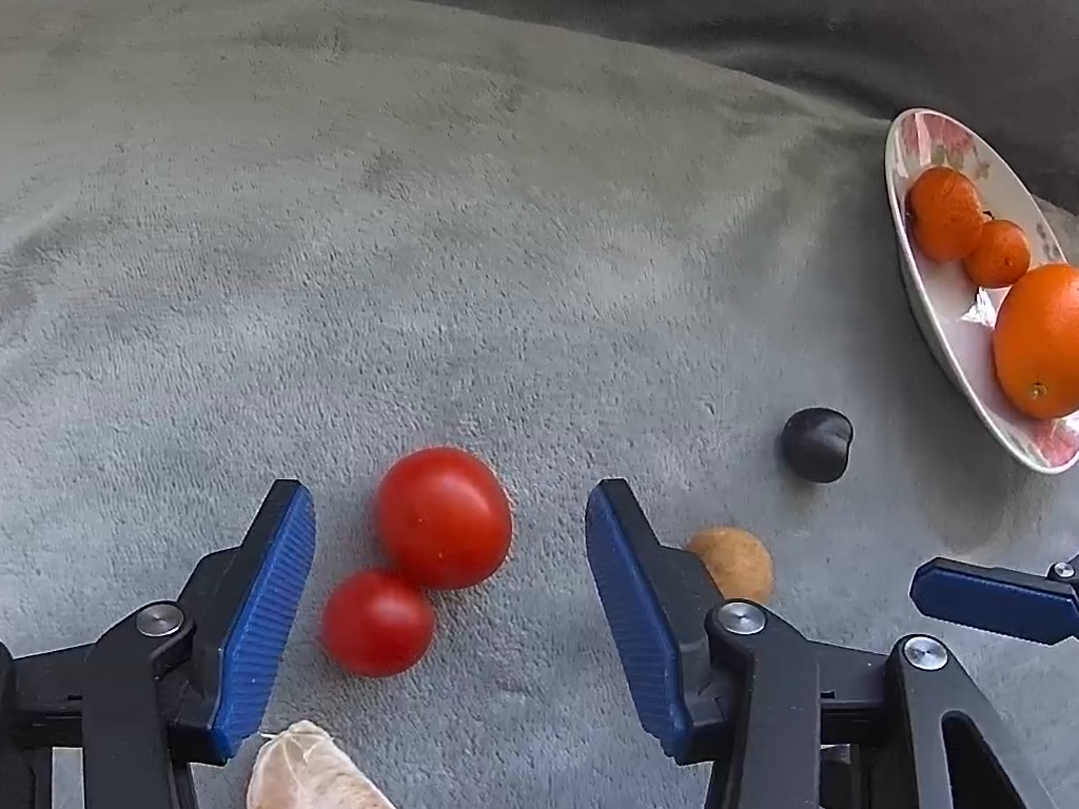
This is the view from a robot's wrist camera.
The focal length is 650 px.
What width must the gripper clear to close on the cherry tomato at pixel (443,509) in inches? Number only.
1.1
Depth comparison between the cherry tomato at pixel (443,509) and the soft gray blanket at pixel (92,261): which is farther?
soft gray blanket
Distance between the soft gray blanket at pixel (92,261) and the cherry tomato at pixel (443,509) please
Give it in inches. Number only.
4.5
